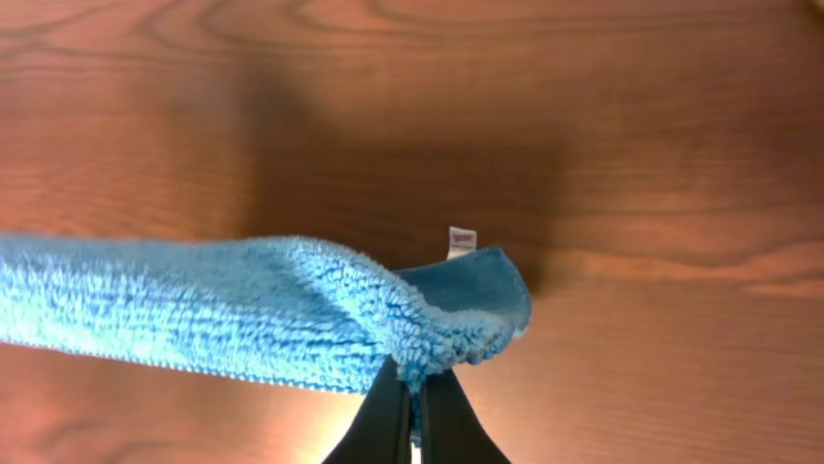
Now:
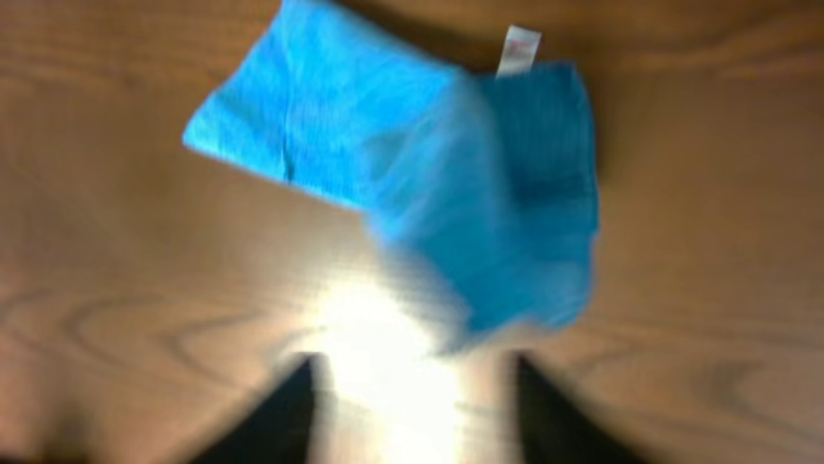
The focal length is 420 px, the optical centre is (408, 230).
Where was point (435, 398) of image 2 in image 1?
out of view
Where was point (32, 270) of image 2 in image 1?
[94, 399]
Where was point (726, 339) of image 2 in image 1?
out of view
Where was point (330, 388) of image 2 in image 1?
out of view
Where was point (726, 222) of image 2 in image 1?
[780, 441]
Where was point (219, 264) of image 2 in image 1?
[264, 418]
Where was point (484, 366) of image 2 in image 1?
out of view
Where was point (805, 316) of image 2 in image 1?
out of view
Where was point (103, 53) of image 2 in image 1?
[207, 220]
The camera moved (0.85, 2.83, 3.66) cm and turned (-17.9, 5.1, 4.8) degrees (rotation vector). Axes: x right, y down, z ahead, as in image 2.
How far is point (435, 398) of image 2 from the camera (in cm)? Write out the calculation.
Same point in image 1: out of view, so can't triangulate
Depth ≈ 32.1 cm
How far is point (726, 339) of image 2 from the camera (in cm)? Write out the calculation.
Same point in image 1: out of view, so can't triangulate
Depth ≈ 26.9 cm
